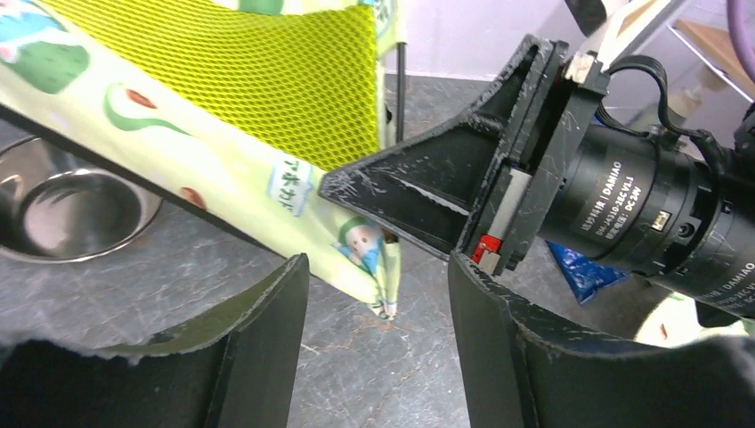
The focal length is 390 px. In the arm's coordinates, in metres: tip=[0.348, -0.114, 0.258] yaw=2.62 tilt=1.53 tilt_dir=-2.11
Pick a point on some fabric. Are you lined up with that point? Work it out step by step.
Fabric: pixel (171, 82)
Going straight down, the gripper lands at: (292, 397)
Gap right in the image ~ -0.112 m
Gap up in the image ~ 0.112 m
Image right, in the arm's axes = (cos(yaw), sin(yaw)) = (cos(2.62), sin(2.62)) = (-0.867, 0.498)
Image up, in the arm's axes = (-sin(yaw), cos(yaw)) = (-0.498, -0.867)
Move = gap right * image right + gap up * image up = -0.112 * (-0.867, 0.498) + 0.112 * (-0.498, -0.867) = (0.041, -0.153) m
Target = tip + move = (0.348, -0.114) + (0.041, -0.153) = (0.389, -0.267) m
Length of the move = sqrt(0.041**2 + (-0.153)**2) = 0.158 m
Lined up (within 0.02 m)? 0.158 >= 0.02, so no
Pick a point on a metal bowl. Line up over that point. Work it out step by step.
Metal bowl: pixel (74, 211)
Going straight down, the gripper lands at: (292, 397)
Gap right in the image ~ -0.222 m
Gap up in the image ~ 0.141 m
Image right, in the arm's axes = (cos(yaw), sin(yaw)) = (cos(2.62), sin(2.62)) = (-0.867, 0.498)
Image up, in the arm's axes = (-sin(yaw), cos(yaw)) = (-0.498, -0.867)
Move = gap right * image right + gap up * image up = -0.222 * (-0.867, 0.498) + 0.141 * (-0.498, -0.867) = (0.122, -0.233) m
Target = tip + move = (0.348, -0.114) + (0.122, -0.233) = (0.470, -0.347) m
Length of the move = sqrt(0.122**2 + (-0.233)**2) = 0.263 m
Lined up before moving (within 0.02 m)? 0.263 >= 0.02, so no
